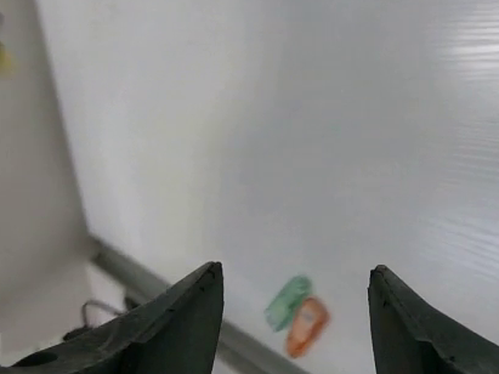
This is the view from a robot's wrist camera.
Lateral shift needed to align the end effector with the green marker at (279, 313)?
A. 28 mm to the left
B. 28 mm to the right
A
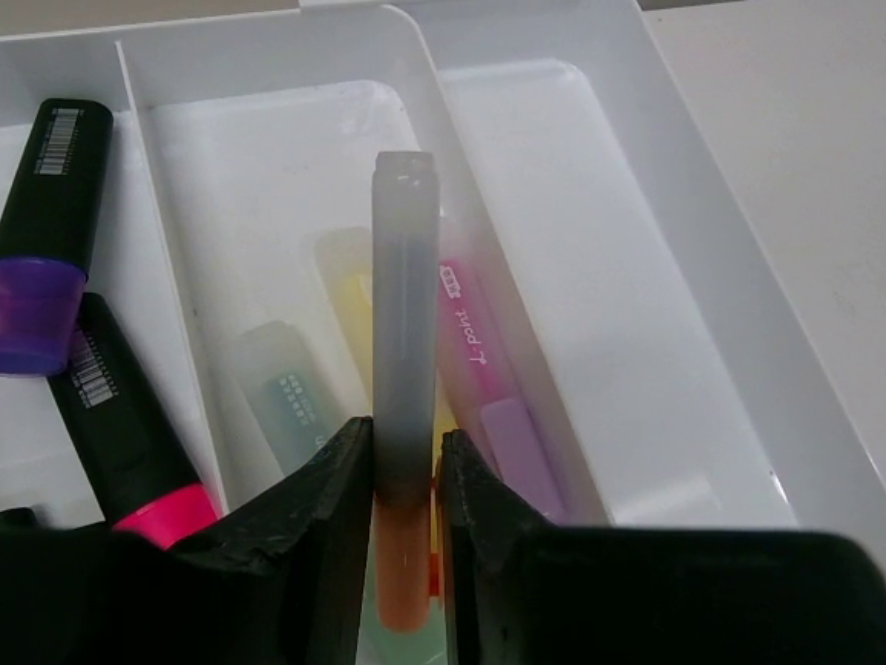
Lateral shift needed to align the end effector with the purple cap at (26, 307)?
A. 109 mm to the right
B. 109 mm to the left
B
